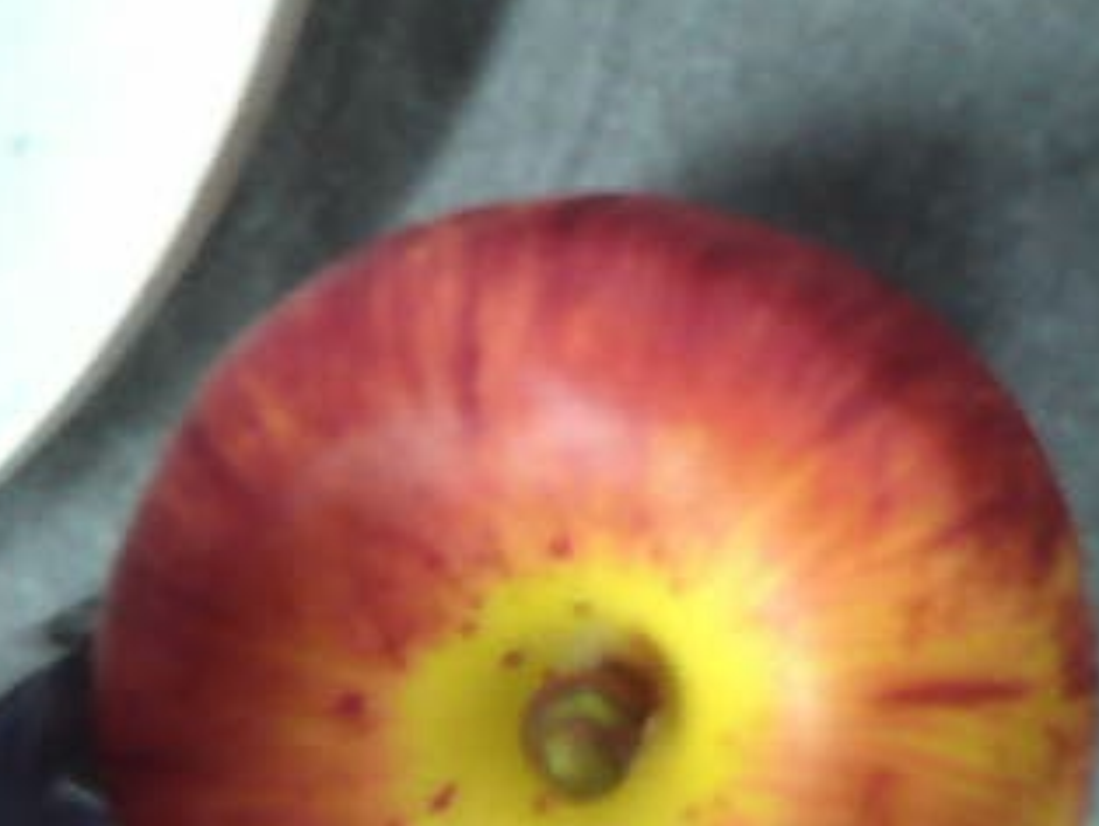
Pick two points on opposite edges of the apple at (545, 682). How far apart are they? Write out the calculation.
Physical span ≈ 6.4 cm
Edges: (98, 725), (1091, 630)
Span in pixels = √((1091 - 98)² + (725 - 630)²) = 998 px
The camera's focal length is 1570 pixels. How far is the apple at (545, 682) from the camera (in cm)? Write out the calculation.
Distance from the camera = focal length × physical span / span in pixels = 1570 × 6.4 / 998 = 10.1 cm
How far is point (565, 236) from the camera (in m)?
0.102
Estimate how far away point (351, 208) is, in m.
0.170
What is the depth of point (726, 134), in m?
0.161
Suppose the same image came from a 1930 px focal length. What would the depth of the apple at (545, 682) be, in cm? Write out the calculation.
Distance from the camera = focal length × physical span / span in pixels = 1930 × 6.4 / 998 = 12.4 cm
